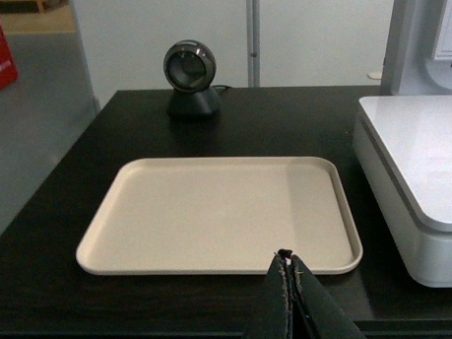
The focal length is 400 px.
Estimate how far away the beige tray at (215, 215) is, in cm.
47.0
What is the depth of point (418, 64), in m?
0.615
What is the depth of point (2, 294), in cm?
39.0
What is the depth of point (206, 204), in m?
0.505
